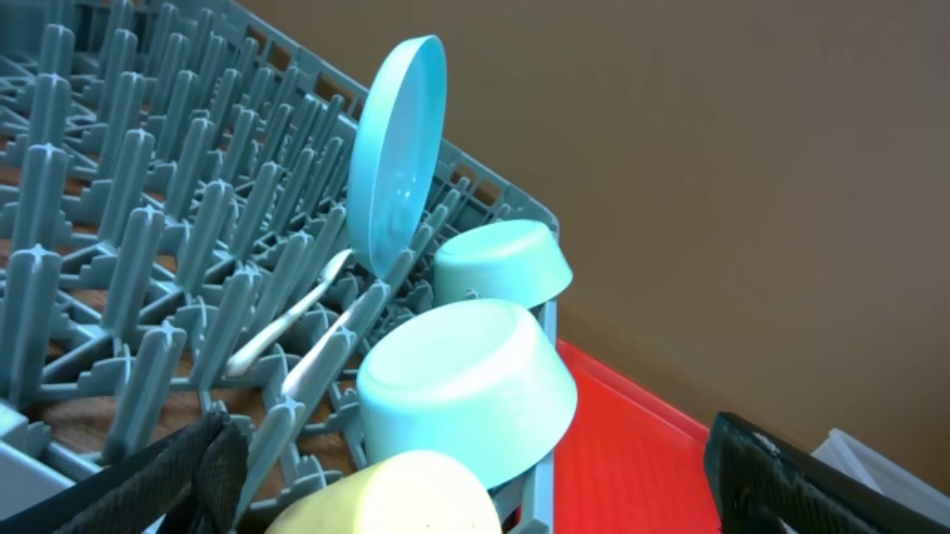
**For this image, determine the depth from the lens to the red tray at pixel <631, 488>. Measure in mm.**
~398mm

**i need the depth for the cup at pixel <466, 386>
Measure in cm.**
~21.4cm

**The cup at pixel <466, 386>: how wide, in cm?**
~10.4cm

